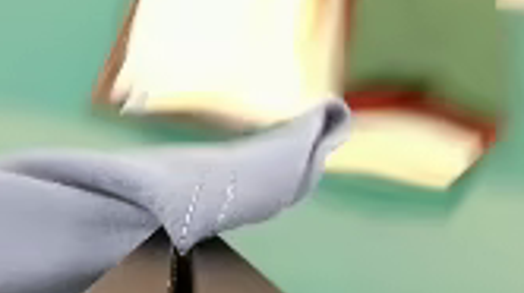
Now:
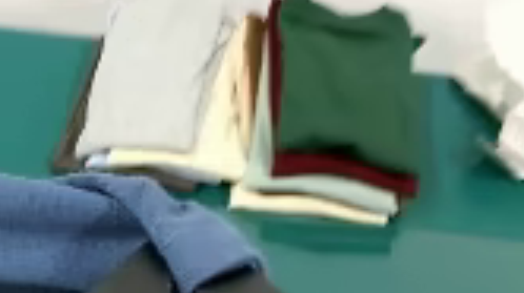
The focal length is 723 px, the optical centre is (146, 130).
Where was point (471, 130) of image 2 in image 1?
out of view
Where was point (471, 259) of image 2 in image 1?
out of view
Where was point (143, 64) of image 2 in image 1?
out of view
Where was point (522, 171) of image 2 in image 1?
out of view
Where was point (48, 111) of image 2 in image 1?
[90, 44]
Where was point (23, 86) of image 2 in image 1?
[64, 16]
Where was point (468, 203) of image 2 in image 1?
out of view
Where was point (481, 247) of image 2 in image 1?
out of view
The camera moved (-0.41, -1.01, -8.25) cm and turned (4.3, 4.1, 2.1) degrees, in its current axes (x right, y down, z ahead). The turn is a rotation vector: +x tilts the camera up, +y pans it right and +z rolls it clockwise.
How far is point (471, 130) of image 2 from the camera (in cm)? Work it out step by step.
Match in image 1: out of view, so can't triangulate
Estimated depth ≈ 94.5 cm
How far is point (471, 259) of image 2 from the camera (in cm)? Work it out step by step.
Match in image 1: out of view, so can't triangulate
Estimated depth ≈ 79.4 cm
